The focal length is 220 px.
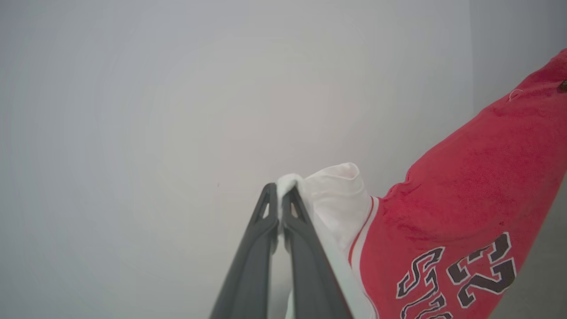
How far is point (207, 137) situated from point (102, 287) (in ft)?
1.488

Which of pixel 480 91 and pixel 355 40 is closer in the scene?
pixel 355 40

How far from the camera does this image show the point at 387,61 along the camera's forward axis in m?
0.514

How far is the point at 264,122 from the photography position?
482 mm

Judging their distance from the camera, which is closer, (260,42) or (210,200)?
(260,42)

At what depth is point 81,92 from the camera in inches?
14.66

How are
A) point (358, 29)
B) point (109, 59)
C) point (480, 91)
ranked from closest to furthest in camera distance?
1. point (109, 59)
2. point (358, 29)
3. point (480, 91)

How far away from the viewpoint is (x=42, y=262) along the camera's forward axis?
448 mm

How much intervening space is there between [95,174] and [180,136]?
0.184m

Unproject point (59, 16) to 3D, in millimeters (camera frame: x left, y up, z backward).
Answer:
(389, 267, -348)

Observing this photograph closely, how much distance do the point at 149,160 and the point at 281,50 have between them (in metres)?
0.353

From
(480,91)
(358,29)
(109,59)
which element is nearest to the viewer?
(109,59)

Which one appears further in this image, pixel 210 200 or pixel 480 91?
pixel 480 91

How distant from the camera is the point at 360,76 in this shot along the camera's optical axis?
0.509m

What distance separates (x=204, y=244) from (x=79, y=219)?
10.61 inches

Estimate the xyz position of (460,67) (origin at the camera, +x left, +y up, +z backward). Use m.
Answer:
(-0.494, 0.284, -0.581)

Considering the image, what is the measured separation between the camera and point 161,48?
1.265 ft

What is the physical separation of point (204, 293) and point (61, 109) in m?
0.522

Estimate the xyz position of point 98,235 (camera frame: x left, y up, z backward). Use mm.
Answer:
(406, -146, -464)

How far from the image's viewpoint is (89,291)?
496mm

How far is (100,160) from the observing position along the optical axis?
0.416 meters

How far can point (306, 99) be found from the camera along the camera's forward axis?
49.2cm

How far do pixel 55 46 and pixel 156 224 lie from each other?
0.387 m
